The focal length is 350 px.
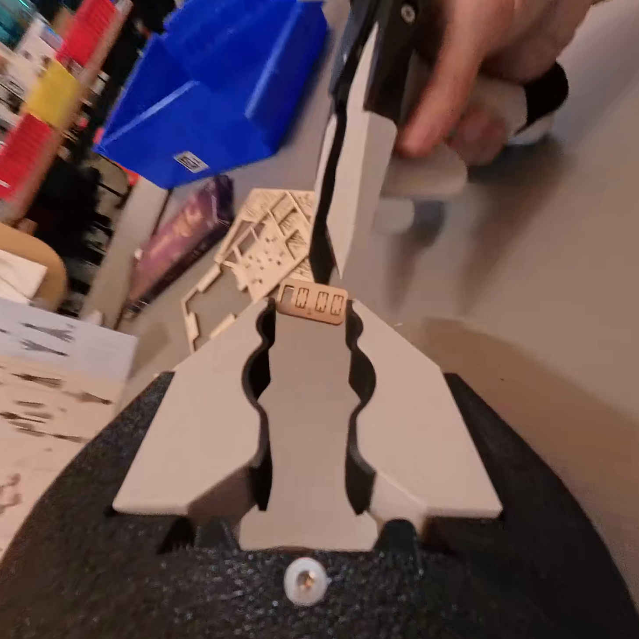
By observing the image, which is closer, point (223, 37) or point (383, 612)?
point (383, 612)

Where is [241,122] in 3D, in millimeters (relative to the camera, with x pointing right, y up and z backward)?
(-79, 191, -357)

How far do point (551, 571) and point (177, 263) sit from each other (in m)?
0.420

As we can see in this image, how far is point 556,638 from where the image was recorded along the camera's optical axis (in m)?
0.043

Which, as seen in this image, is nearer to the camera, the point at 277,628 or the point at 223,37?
the point at 277,628

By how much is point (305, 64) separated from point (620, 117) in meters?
0.326

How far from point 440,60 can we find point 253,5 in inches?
16.91

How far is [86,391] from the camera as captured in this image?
14.79 inches

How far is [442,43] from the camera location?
15.3 centimetres

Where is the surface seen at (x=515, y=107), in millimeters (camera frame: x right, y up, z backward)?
(95, 103, -183)

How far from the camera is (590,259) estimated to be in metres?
0.176

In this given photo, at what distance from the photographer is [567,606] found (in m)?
0.050

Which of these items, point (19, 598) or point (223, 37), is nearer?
point (19, 598)

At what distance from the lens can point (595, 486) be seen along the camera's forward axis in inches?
5.50

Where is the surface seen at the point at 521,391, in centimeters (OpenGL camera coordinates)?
(9.4, -3.5, -16.8)

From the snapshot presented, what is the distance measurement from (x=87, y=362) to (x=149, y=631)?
1.322ft

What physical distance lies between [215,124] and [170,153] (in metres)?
0.118

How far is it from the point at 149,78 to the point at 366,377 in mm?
639

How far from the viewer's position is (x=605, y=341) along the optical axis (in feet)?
0.519

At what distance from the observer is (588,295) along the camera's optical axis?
6.67 inches

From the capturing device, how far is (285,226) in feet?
1.082
